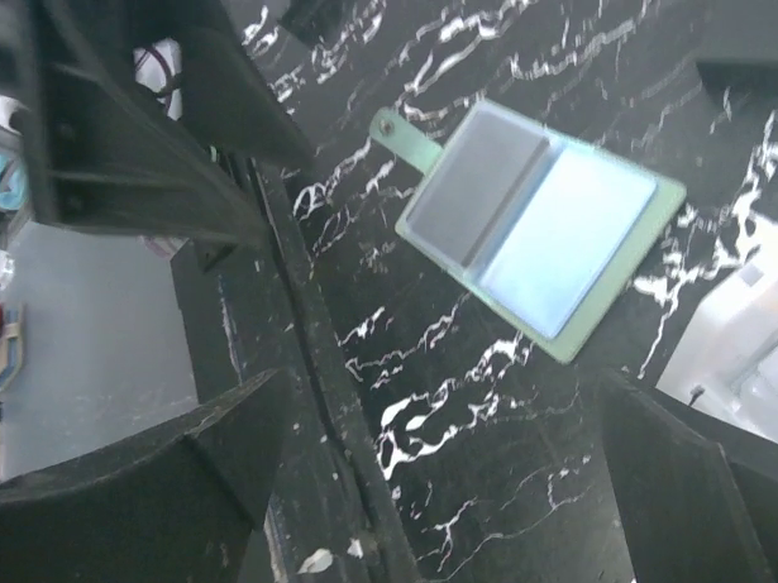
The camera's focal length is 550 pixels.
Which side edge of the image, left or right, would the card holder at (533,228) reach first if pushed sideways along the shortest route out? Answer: Right.
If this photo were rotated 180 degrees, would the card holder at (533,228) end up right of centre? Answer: No.
